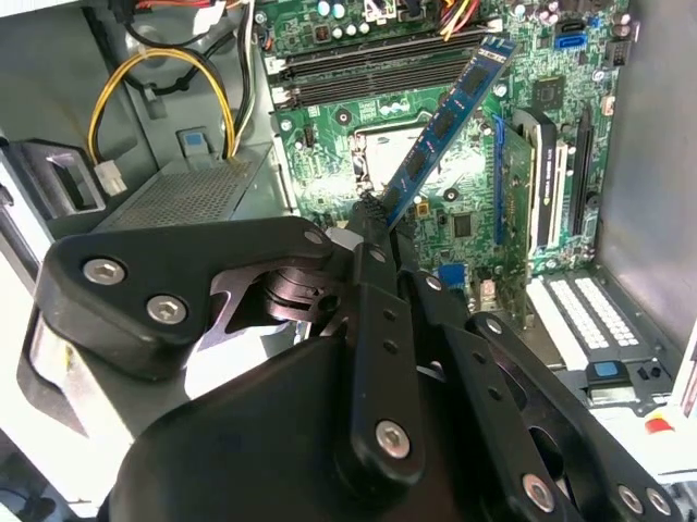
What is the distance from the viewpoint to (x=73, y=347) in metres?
0.070

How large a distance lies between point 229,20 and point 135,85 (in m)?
0.086

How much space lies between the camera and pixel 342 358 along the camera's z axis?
84mm

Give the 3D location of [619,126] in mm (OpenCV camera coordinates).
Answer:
(197, -96, 309)

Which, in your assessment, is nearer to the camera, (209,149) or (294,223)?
(294,223)

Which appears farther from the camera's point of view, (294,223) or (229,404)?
(294,223)

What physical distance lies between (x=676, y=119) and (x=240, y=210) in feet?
0.850

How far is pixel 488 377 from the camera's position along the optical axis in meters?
0.088

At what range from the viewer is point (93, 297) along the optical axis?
0.068 metres

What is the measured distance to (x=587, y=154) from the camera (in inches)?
12.48

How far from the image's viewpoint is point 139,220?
24.5 cm

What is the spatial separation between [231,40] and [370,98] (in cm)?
10.5

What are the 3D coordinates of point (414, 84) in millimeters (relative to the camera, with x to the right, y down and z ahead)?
(47, -122, 301)

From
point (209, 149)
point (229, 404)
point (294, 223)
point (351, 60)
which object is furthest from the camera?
point (209, 149)

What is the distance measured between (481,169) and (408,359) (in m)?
0.284

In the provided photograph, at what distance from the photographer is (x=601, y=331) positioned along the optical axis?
31.8 centimetres

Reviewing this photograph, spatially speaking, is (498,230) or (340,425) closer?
(340,425)

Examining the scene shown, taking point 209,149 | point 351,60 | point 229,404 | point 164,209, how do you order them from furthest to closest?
point 209,149
point 351,60
point 164,209
point 229,404

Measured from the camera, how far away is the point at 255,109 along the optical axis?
1.063 feet

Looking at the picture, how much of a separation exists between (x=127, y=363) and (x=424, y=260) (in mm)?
329

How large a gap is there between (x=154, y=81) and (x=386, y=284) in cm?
28.8

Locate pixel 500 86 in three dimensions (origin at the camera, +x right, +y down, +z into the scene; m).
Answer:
(0.107, -0.121, 0.300)

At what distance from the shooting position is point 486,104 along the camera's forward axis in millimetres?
309
